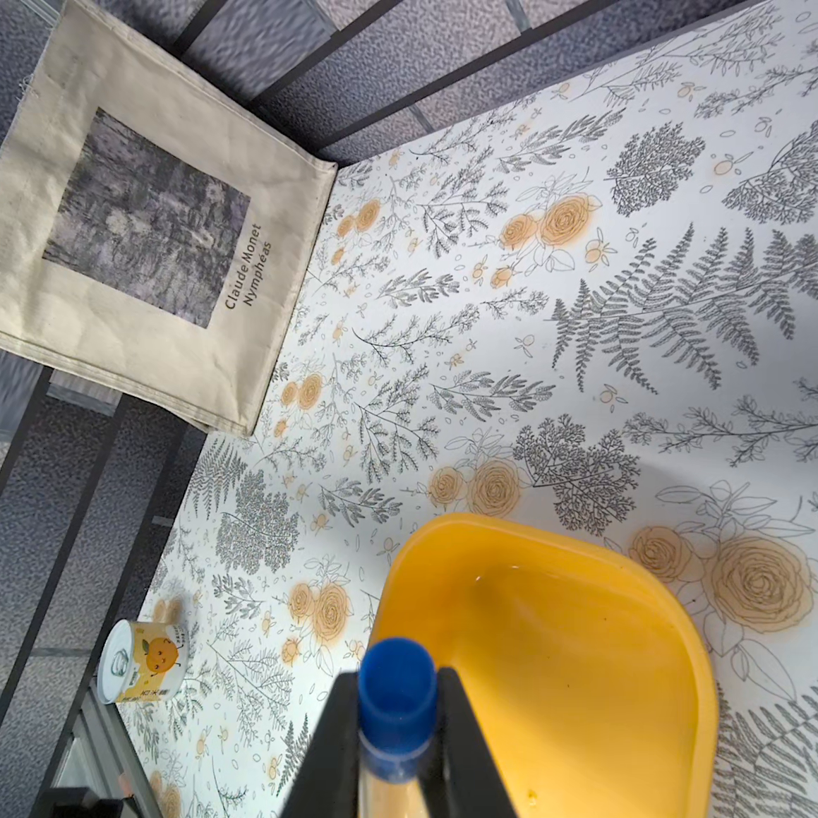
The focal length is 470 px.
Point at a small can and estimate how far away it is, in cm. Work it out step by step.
Location: (143, 658)
Opposite edges: (101, 661), (185, 664)
Span in the image = sqrt((185 - 101)^2 + (664 - 661)^2) = 84 px
True span ≈ 8.5 cm
Distance = focal length * true span / span in the image = 470 * 8.5 / 84 = 47.6 cm
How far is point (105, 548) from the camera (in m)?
0.653
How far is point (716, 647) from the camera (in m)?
0.219
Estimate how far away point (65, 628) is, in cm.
63.0
